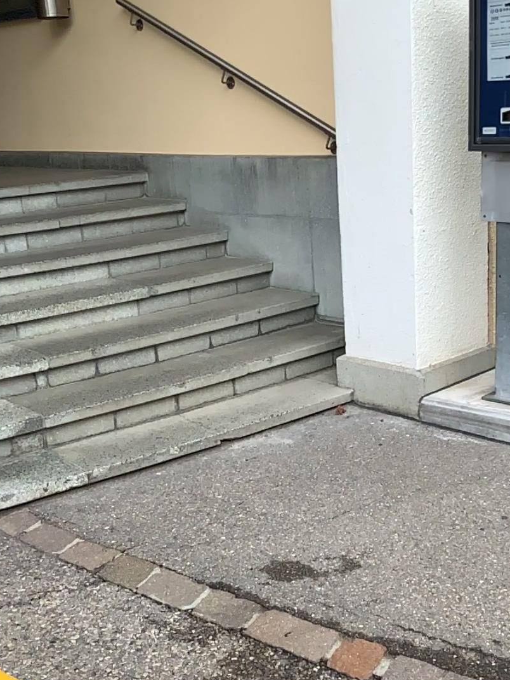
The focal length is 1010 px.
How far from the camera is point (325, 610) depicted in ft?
9.27

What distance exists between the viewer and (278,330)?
16.0 feet

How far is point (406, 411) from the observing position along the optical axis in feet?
13.9

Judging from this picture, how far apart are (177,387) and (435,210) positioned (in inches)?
52.1

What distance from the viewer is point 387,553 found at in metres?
3.11

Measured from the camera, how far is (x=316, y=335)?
16.0 ft

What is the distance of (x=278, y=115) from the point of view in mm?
5077

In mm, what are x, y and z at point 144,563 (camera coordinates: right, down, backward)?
(-349, 707, -3183)

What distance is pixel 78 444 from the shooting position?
3.94 meters

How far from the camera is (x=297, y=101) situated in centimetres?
496

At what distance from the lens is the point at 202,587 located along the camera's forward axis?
3.01 meters

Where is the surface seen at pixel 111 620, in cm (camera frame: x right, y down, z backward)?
(-41, 81, -288)

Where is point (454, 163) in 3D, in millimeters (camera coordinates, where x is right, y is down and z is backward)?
(848, -749, -4319)
